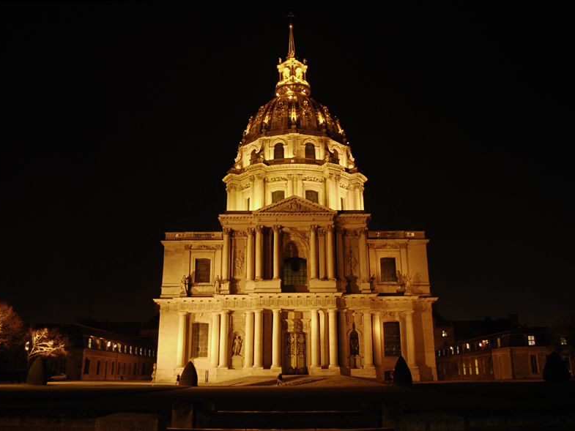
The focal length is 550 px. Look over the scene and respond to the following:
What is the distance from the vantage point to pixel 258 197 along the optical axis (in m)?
54.9

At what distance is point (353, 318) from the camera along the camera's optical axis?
43864mm

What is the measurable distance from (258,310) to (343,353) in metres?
7.38

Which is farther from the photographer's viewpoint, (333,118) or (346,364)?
(333,118)

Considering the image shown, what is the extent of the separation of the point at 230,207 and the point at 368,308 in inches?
798

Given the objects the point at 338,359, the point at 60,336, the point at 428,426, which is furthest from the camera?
the point at 60,336

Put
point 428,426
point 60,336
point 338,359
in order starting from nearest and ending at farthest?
point 428,426 < point 338,359 < point 60,336

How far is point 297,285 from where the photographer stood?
45.7 m

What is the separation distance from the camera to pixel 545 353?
5785 centimetres

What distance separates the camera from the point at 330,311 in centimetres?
4262

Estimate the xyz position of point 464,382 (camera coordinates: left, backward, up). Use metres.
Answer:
(-12.25, -37.90, -11.54)

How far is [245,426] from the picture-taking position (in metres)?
12.7

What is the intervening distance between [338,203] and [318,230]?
10294 millimetres

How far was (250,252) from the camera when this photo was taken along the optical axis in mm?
45109

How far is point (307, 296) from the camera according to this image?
42.9m

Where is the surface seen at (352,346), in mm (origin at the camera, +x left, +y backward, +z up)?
(-5123, -43273, -10303)

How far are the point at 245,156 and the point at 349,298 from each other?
23.2 metres

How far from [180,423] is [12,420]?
3553mm

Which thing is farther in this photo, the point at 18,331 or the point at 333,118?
the point at 333,118

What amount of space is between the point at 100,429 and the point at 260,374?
105 ft

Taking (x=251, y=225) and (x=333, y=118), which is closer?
(x=251, y=225)

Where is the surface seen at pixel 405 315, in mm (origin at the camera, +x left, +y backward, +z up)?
(-9593, -44706, -8105)

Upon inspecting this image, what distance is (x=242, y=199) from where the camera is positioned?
57.8 metres
